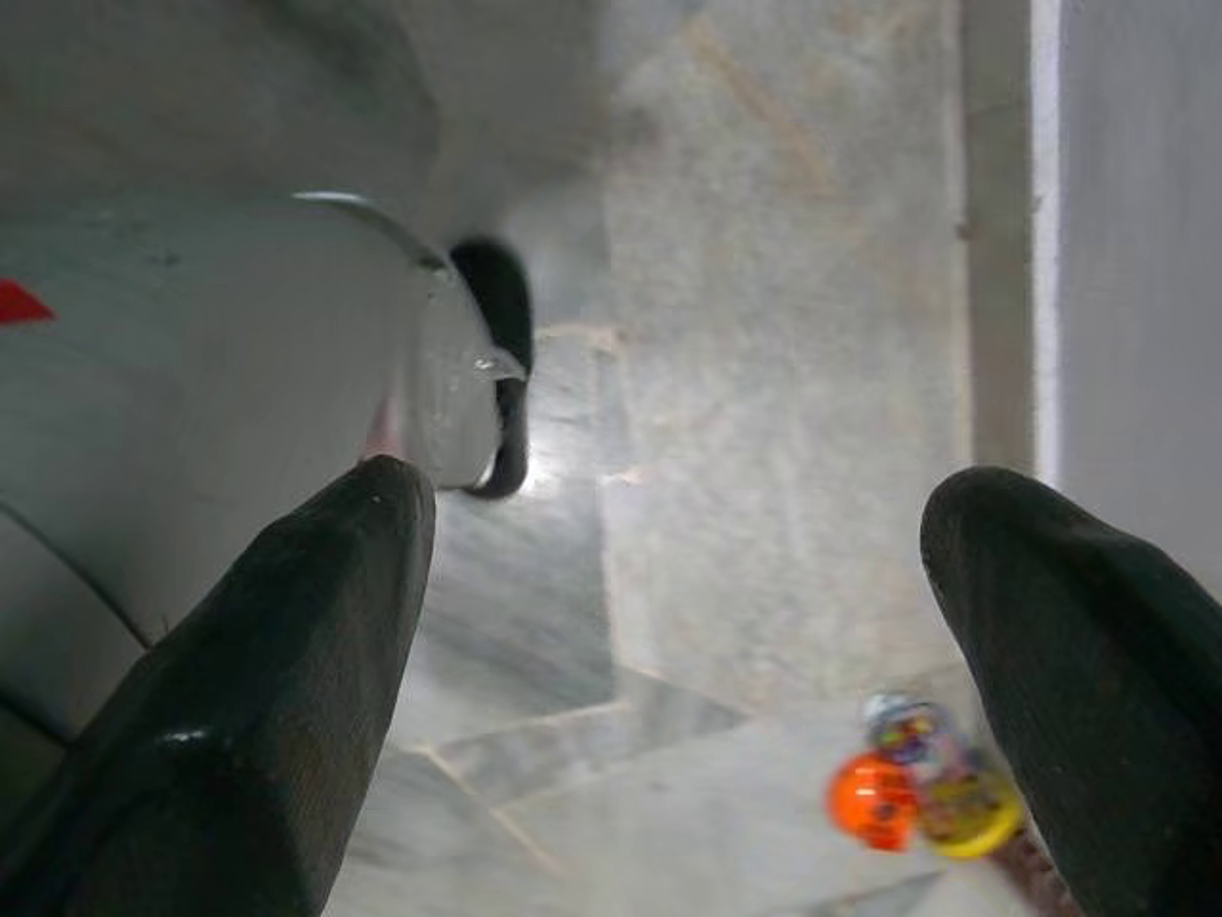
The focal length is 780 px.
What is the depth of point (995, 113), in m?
0.571
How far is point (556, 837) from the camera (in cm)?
69.1
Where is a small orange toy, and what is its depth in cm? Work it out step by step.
Position in the image: (871, 801)
Edges: (833, 777), (913, 821)
Size in the image = √((913 - 833)² + (821 - 777)²) = 91 px
Physical size ≈ 8.0 cm
Distance = focal length · physical size / size in the image = 780 · 8.0 / 91 = 68.6 cm
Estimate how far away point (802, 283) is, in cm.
60.1
